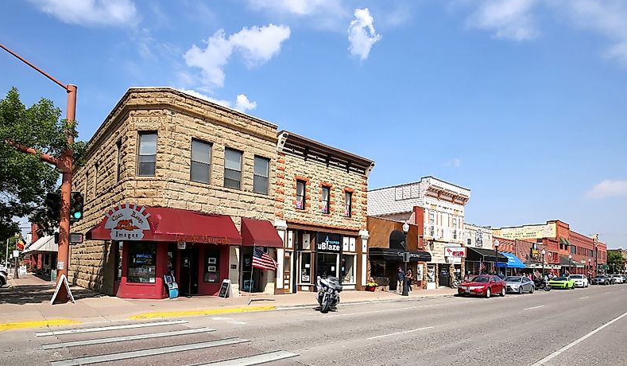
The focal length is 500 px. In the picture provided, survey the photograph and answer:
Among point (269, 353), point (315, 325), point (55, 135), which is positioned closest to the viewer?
point (269, 353)

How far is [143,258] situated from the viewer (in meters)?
20.0

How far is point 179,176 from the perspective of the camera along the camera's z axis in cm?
2075

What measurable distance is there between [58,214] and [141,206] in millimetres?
3260

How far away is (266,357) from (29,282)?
30578 mm

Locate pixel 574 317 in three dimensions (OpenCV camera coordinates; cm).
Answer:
(1000, 517, 1894)

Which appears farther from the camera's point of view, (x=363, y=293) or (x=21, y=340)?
(x=363, y=293)

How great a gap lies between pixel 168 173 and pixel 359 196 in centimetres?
1361

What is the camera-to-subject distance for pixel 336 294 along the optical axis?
18515mm

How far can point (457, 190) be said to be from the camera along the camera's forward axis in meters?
41.8

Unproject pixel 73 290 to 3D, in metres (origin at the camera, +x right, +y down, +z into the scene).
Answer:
(-11.75, 5.24, 24.45)

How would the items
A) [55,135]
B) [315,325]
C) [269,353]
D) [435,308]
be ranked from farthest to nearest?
[435,308] → [55,135] → [315,325] → [269,353]

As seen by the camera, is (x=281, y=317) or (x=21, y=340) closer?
(x=21, y=340)

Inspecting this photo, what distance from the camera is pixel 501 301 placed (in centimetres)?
2697

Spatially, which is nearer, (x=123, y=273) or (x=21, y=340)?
(x=21, y=340)

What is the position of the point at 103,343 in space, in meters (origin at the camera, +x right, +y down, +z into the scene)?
(-4.33, 3.31, 10.30)

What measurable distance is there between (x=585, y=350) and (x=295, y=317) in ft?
27.6

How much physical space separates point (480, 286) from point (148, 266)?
810 inches

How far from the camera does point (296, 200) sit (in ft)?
87.0

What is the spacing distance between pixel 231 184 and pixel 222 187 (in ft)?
2.52

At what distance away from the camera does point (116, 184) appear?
2161 cm

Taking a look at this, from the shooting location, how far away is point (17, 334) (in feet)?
37.7

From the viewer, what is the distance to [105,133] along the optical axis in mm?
24757
